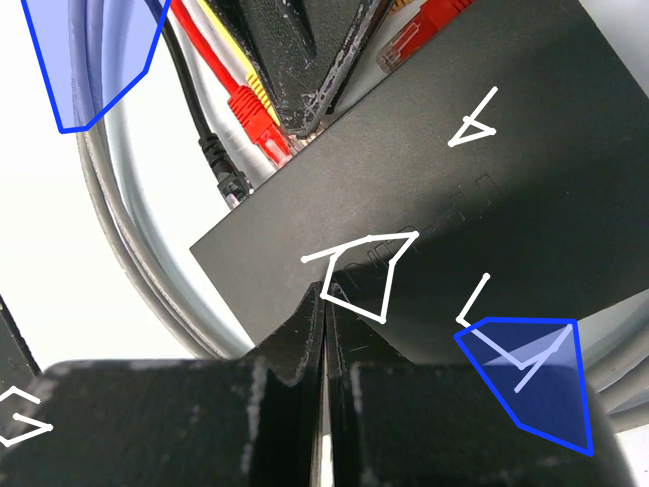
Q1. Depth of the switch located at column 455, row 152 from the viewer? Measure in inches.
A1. About 4.9 inches.

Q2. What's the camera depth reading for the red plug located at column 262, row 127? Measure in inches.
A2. About 6.1 inches.

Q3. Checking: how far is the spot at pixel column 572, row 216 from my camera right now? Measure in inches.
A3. About 4.6 inches.

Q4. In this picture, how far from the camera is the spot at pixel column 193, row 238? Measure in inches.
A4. About 7.7 inches.

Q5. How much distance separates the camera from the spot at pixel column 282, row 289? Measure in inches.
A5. About 6.1 inches.

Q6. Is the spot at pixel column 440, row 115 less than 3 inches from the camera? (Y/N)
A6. N.

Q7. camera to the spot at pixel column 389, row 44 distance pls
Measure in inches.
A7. About 5.5 inches.

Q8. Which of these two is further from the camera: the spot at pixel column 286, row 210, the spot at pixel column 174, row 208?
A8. The spot at pixel column 174, row 208.

